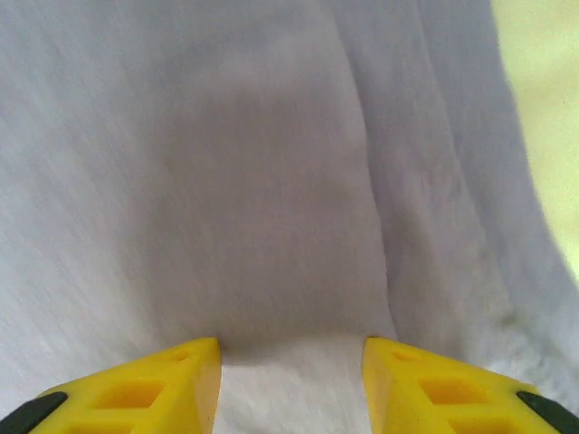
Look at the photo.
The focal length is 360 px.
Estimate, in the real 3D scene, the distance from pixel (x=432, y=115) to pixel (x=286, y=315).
About 0.063 m.
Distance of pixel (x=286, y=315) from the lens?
About 0.096 m.
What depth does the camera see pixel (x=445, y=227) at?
About 0.090 m.
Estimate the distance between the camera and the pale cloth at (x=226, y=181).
About 0.089 m.
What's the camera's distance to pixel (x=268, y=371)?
About 0.100 m.
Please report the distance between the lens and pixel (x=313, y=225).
About 0.091 m.
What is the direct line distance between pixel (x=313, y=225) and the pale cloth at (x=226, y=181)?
About 0.025 m.
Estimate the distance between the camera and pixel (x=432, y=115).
About 0.084 m.
